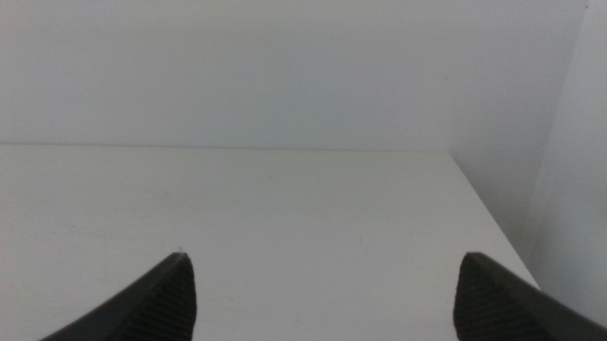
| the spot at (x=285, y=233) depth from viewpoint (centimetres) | 45.6 |
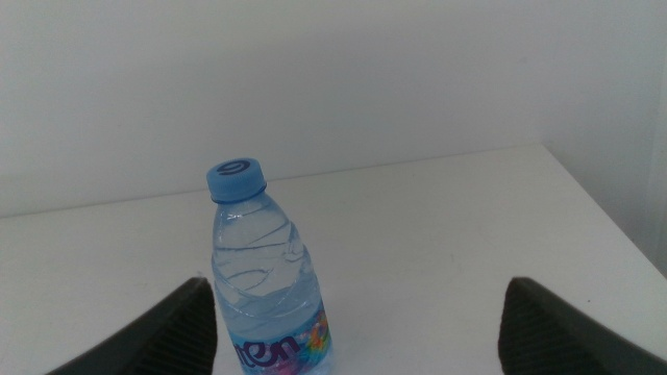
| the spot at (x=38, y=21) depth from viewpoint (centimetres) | 59.3 |
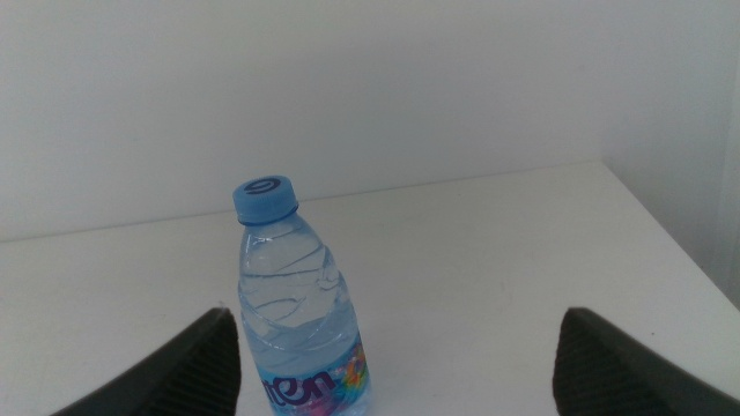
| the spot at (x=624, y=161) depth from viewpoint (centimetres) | 65.0 |
